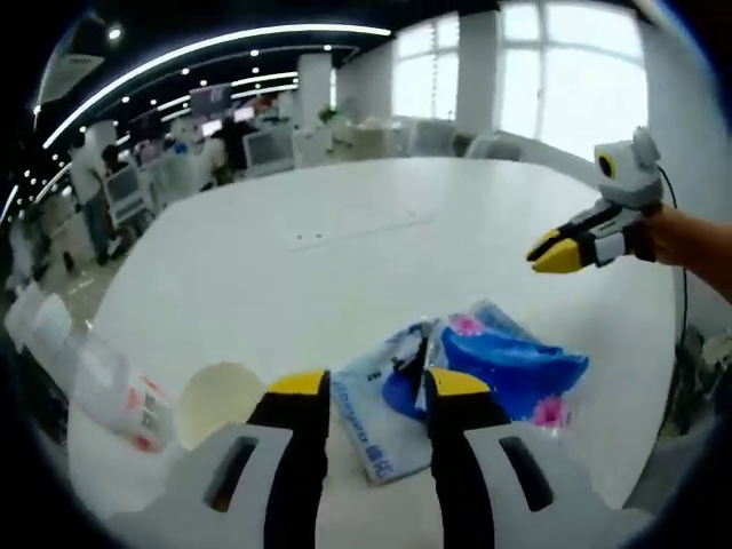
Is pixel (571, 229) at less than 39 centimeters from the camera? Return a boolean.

True

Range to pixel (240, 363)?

21.1 centimeters.

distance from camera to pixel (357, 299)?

29.6 centimeters.

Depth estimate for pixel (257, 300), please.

28.9 centimeters.

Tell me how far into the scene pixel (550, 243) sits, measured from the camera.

20.1 centimeters.

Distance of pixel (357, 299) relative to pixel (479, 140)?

126.9 centimeters.

